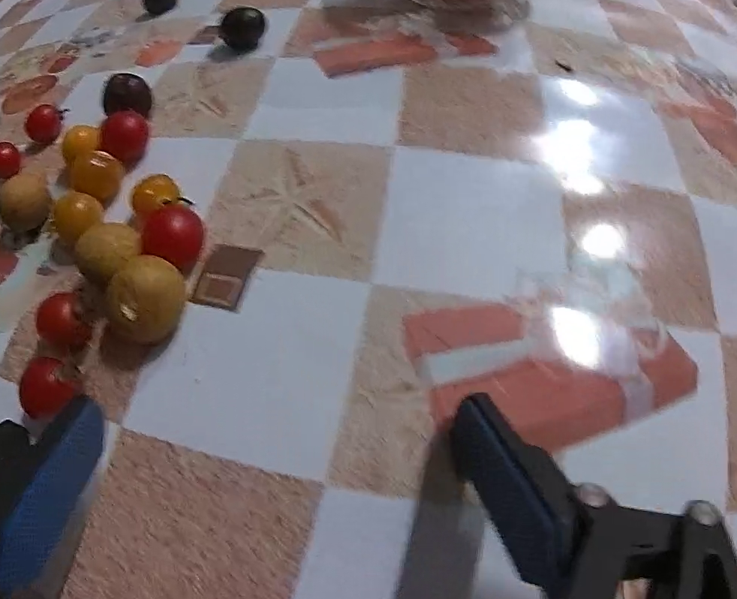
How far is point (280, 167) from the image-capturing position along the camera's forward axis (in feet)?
0.566

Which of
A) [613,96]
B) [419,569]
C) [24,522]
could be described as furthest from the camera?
[613,96]

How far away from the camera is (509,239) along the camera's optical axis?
6.03 inches

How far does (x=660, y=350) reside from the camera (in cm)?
13.2

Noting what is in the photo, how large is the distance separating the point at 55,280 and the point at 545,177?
19.8cm

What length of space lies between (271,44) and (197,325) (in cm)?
16.7

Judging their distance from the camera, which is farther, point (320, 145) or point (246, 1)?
point (246, 1)

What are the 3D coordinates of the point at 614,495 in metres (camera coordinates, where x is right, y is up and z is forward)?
(0.074, -0.056, 0.112)

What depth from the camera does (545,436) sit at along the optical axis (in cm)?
12.2

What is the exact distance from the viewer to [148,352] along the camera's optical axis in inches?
5.39

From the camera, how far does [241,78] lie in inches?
8.05

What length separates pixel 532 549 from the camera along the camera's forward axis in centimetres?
7.3

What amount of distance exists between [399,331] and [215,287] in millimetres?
62

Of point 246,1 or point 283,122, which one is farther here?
point 246,1

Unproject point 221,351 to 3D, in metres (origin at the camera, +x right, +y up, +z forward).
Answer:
(-0.045, -0.017, 0.137)

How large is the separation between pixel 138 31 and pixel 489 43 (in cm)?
22.8

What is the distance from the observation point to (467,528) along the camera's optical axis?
4.37 inches

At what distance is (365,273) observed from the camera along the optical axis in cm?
14.9

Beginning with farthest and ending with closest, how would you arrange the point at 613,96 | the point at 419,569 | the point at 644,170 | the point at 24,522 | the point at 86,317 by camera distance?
the point at 613,96, the point at 644,170, the point at 86,317, the point at 419,569, the point at 24,522

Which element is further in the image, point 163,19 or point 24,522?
point 163,19

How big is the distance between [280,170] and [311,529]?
0.128 meters

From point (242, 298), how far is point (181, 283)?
2.1 centimetres

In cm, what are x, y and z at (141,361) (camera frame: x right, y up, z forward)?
(-7.3, -2.1, 13.5)
